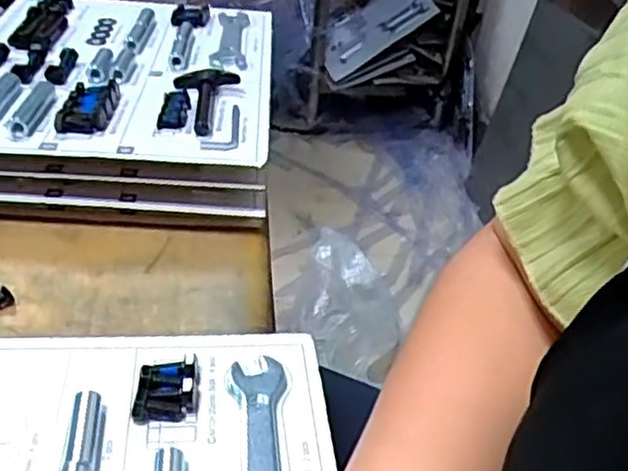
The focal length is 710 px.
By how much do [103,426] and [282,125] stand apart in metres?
2.015

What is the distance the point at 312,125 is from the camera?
7.931 feet

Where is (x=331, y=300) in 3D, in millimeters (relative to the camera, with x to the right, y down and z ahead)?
(36, 130, 1421)

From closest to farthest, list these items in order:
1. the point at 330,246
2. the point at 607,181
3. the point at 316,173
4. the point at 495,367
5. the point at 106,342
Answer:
the point at 607,181, the point at 495,367, the point at 106,342, the point at 330,246, the point at 316,173

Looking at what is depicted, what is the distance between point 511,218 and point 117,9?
0.633 m

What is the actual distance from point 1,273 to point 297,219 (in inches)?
58.55

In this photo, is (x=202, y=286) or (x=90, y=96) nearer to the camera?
(x=202, y=286)

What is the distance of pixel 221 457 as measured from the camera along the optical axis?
0.378m

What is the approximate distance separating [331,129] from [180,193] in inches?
77.07

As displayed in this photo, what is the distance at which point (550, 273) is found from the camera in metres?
0.302

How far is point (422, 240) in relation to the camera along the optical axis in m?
1.945

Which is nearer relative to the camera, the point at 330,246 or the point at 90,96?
the point at 90,96

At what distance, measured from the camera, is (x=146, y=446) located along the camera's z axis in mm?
383

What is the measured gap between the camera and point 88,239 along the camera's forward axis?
0.546 metres

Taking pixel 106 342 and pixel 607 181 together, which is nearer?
pixel 607 181

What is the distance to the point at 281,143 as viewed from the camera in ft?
7.568

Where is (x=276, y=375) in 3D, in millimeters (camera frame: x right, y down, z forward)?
(-22, 83, 419)

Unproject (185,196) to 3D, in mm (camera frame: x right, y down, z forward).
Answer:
(-99, -30, 545)

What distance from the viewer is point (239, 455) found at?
1.237 feet

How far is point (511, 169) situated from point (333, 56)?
0.729 m

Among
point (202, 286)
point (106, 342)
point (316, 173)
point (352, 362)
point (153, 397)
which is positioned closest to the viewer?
point (153, 397)

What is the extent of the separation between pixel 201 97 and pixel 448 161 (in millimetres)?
1784

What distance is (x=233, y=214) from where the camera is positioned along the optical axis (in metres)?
0.554
